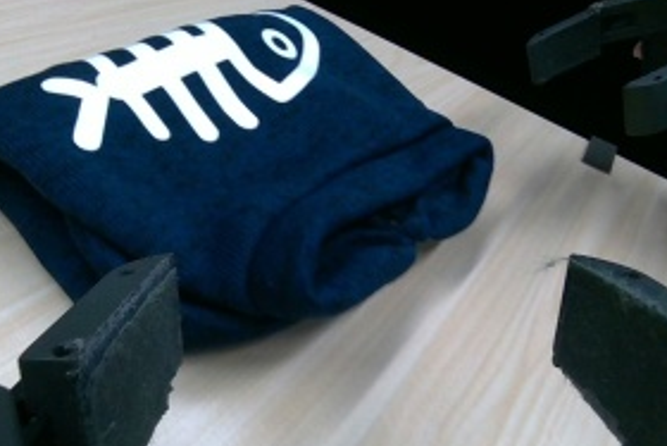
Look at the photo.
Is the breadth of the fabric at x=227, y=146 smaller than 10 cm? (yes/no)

No.

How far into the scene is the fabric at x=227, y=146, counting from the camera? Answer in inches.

8.6

